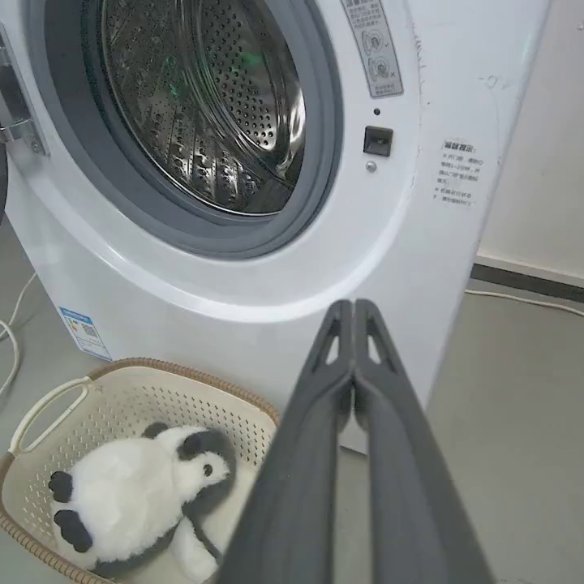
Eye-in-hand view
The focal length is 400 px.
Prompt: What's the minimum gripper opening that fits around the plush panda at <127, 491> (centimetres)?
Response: Roughly 14.0 cm.

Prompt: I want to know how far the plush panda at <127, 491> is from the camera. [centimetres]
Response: I'd say 44.3 cm.

